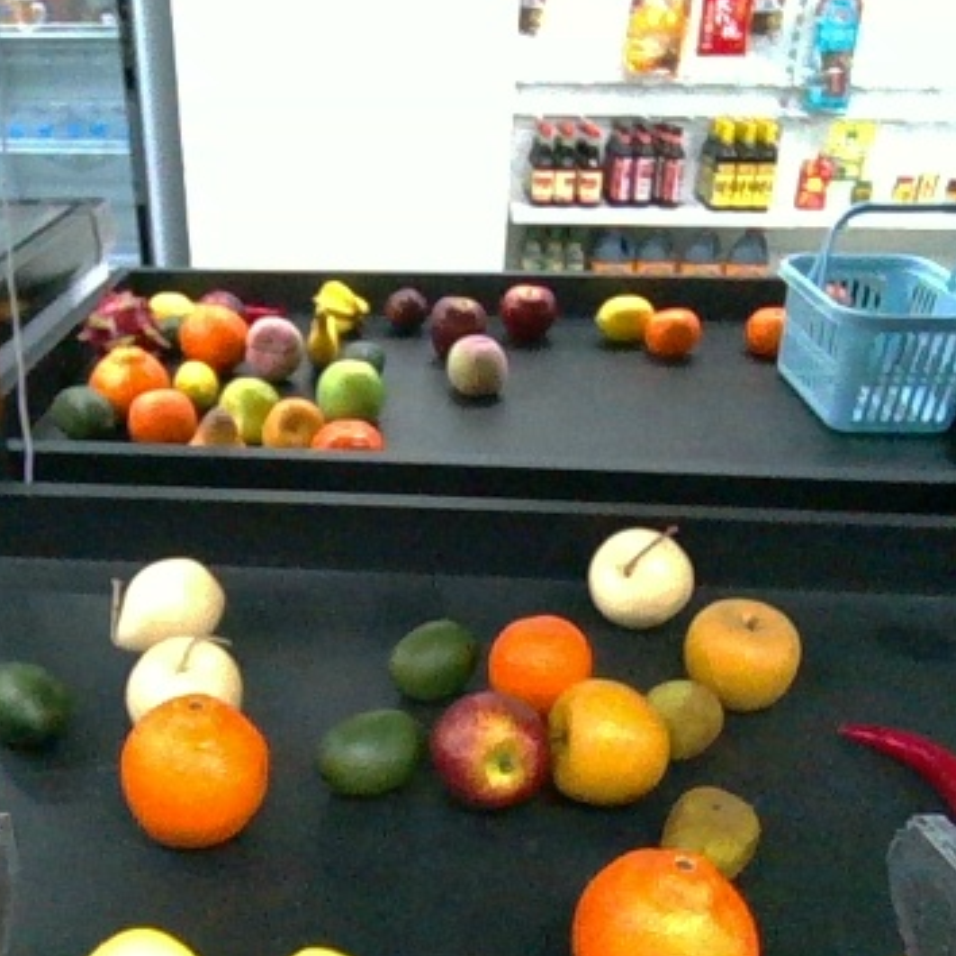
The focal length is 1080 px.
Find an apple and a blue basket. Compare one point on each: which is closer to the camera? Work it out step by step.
Apple: at (492, 735), depth ≈ 72.0 cm
Blue basket: at (881, 355), depth ≈ 135.5 cm
Compare the depths: 72.0 < 135.5
Closer: apple
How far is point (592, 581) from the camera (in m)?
0.967
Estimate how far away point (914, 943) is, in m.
0.099
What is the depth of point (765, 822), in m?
0.735
